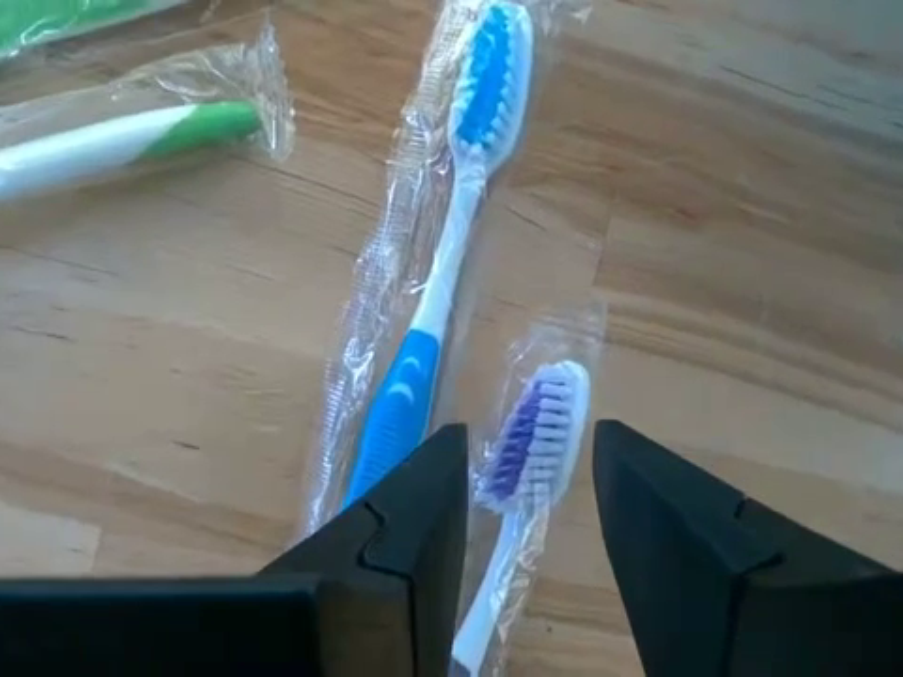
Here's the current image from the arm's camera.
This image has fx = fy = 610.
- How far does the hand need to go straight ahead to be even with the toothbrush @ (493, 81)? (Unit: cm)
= 3
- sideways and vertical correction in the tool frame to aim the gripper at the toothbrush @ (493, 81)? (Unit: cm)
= 1 left; 6 up
